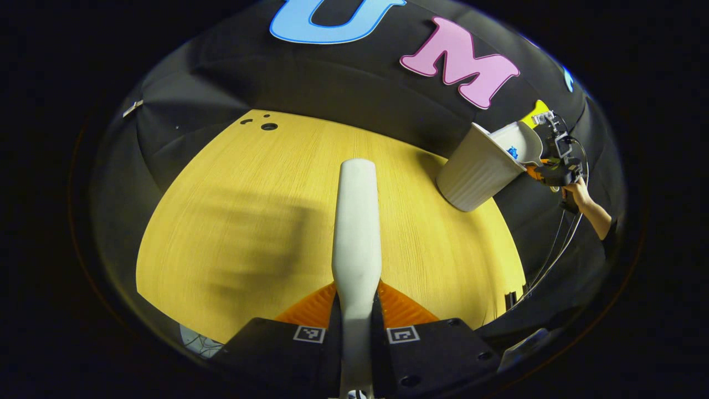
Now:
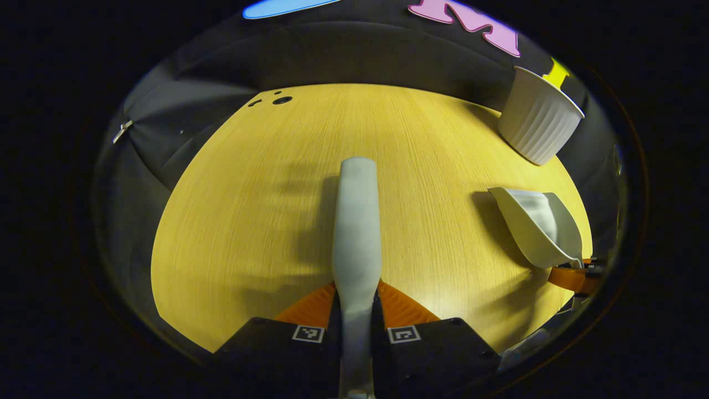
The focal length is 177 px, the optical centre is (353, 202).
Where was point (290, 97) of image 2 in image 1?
[276, 125]
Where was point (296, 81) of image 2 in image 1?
[284, 107]
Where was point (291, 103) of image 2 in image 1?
[277, 131]
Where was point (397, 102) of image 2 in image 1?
[358, 146]
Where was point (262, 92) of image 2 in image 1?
[254, 111]
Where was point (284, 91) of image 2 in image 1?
[272, 115]
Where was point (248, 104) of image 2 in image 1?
[240, 120]
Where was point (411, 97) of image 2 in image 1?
[371, 143]
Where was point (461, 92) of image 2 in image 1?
[417, 140]
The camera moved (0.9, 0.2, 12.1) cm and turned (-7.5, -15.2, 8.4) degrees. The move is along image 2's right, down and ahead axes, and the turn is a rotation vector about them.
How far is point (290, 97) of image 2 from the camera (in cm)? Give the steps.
In image 1: (276, 125)
Lens distortion: too large to triangulate
Depth ≈ 37.8 cm
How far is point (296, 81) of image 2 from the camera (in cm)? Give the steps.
In image 1: (284, 107)
Lens distortion: too large to triangulate
Depth ≈ 41.5 cm
